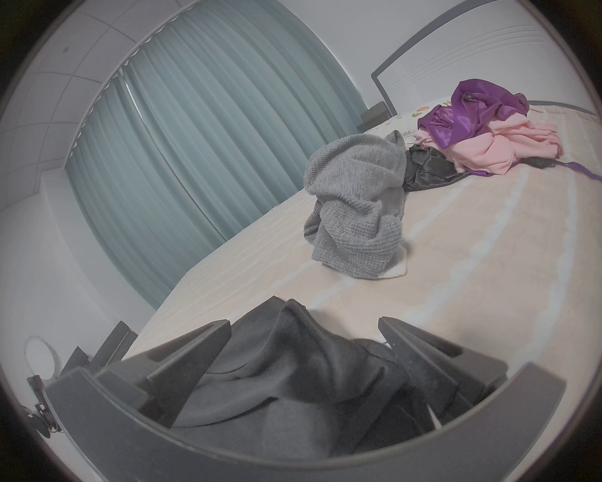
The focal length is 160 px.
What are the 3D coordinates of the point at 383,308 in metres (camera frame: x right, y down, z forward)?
(0.067, 0.055, 0.117)

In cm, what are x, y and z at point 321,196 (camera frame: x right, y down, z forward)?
(2.6, -5.6, 19.9)

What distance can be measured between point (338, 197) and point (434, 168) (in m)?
0.188

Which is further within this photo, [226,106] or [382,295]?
[226,106]

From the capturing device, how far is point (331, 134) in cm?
119.9

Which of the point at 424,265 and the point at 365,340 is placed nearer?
the point at 365,340

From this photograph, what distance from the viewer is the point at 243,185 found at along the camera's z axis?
1259 millimetres

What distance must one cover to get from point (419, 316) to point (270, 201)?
1327mm

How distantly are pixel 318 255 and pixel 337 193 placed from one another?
0.071 metres

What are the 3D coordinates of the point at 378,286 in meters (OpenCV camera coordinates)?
(0.071, 0.041, 0.138)

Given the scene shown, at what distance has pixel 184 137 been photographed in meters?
1.053

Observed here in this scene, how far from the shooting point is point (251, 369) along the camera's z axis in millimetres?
105

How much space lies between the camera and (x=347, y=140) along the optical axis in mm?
213

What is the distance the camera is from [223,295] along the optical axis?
0.325 meters

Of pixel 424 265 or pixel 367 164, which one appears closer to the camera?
pixel 424 265

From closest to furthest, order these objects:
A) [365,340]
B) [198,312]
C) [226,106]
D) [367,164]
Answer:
[365,340]
[367,164]
[198,312]
[226,106]

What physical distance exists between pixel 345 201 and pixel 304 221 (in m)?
0.258

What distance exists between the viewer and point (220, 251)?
0.879 m

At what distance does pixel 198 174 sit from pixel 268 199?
2.141ft

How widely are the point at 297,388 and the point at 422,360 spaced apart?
3.13 inches

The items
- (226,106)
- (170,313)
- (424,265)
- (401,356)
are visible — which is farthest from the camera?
(226,106)

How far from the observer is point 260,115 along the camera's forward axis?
107.0cm

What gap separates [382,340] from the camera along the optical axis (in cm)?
9.7
